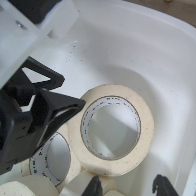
Q: Along the viewing direction, how far away is the spot at (x=41, y=180) (cm)?
A: 26.8
Q: is the tilted roll at pixel (x=115, y=92) further away than 32 cm from cam
A: No.
Q: Range to the spot at (x=117, y=87) (cm)?
A: 22.8
Q: Find the difference in distance from the camera, the spot at (x=182, y=52) versus the spot at (x=195, y=49). Give it in cm.
A: 2.8
Q: What's the distance to the spot at (x=133, y=63) from the camera position (cm)?
A: 27.9
Q: What's the depth of the spot at (x=110, y=111) in this frame (cm)?
A: 28.4
Q: Say the depth of the spot at (x=163, y=113). Give it in cm.
A: 24.1
